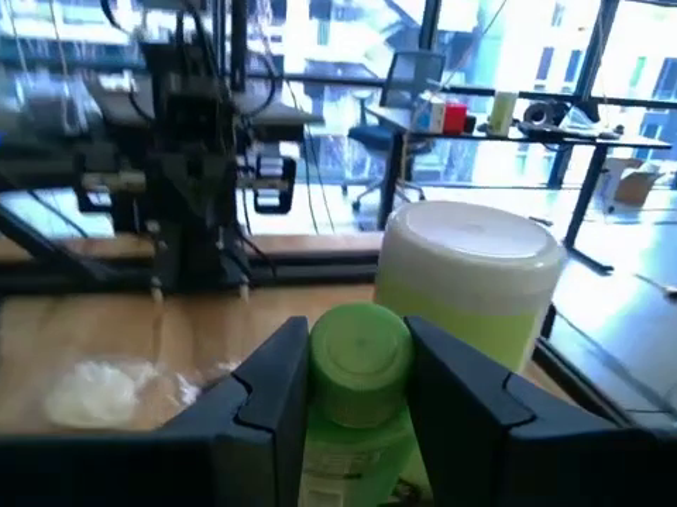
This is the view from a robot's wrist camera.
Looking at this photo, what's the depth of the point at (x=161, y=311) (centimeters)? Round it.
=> 53
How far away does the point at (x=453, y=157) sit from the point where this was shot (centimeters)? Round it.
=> 385
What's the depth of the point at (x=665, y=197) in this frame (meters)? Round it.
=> 4.55
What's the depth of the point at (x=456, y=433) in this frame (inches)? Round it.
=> 3
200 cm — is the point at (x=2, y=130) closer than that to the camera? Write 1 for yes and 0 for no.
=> 1
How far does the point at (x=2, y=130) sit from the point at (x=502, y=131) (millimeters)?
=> 2188
